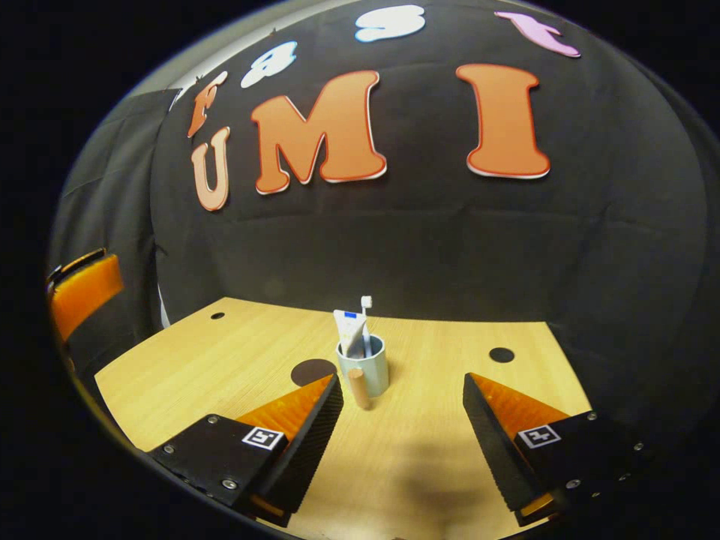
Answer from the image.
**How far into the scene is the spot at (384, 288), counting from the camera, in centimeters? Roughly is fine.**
60 cm.

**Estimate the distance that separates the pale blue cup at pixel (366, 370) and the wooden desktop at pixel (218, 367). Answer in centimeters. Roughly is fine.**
Close to 39 cm.

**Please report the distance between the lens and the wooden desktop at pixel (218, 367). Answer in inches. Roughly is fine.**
Its depth is about 18 in.

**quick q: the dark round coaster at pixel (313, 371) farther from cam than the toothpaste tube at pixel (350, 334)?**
Yes.

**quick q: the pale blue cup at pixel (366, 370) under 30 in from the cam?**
Yes.

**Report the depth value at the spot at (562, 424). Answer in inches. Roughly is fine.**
I'd say 2 in.

